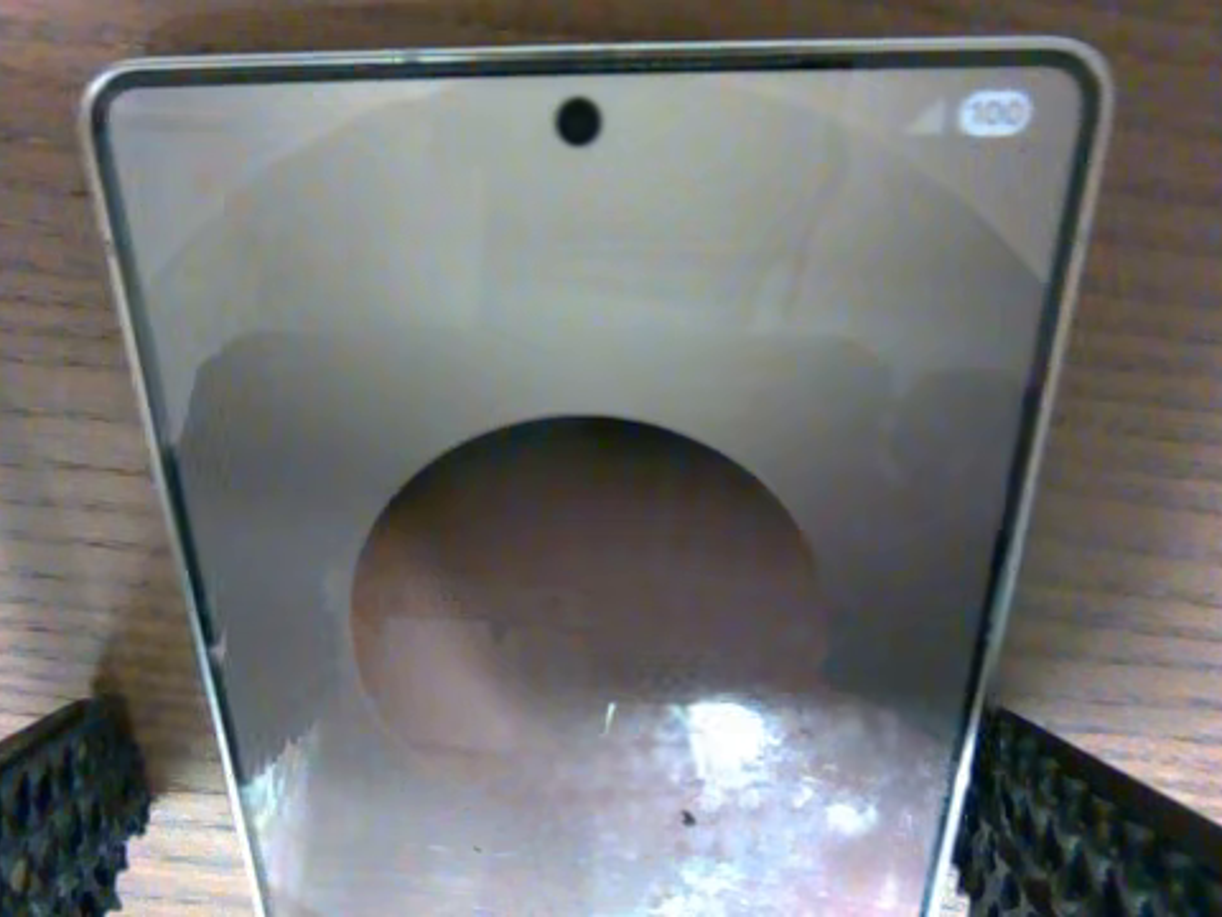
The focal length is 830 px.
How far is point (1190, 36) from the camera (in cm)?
6.8
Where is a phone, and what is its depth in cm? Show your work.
Position in the image: (594, 314)
Edges: (160, 486), (1031, 476)
Apparent size = sqrt((1031 - 160)**2 + (486 - 476)**2) = 871 px
Physical size ~ 7.9 cm
Distance = focal length * physical size / apparent size = 830 * 7.9 / 871 = 7.5 cm
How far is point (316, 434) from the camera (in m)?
0.074
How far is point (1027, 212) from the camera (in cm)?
6.6
